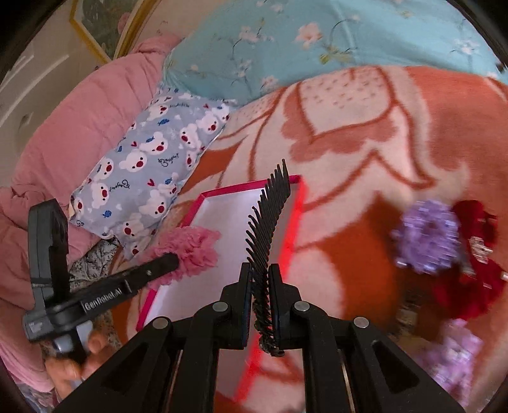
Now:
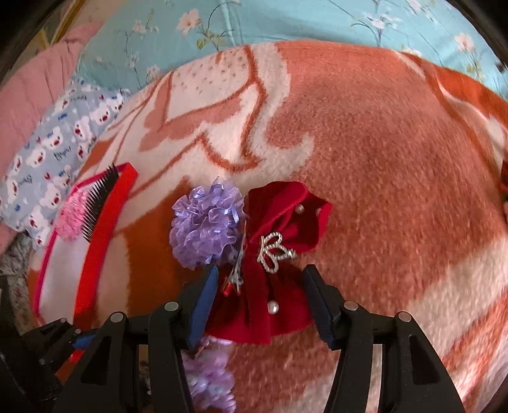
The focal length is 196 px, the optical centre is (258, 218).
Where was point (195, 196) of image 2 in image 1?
[420, 209]
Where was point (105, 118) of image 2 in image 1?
[213, 127]
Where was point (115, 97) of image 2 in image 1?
[220, 107]
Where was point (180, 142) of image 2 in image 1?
[350, 157]
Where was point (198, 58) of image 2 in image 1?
[326, 73]
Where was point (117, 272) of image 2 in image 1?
[318, 289]
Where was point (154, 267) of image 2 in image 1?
[373, 279]
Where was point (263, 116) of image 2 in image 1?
[418, 139]
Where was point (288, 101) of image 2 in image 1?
[434, 127]
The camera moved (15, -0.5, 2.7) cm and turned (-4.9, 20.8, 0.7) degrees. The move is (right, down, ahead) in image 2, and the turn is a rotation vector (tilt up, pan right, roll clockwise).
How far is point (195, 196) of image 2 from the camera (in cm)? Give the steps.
In image 1: (420, 209)
Lens distortion: too large to triangulate
Depth ≈ 16.2 cm
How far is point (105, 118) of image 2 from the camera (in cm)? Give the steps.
In image 1: (213, 127)
Lens distortion: too large to triangulate
Depth ≈ 39.5 cm
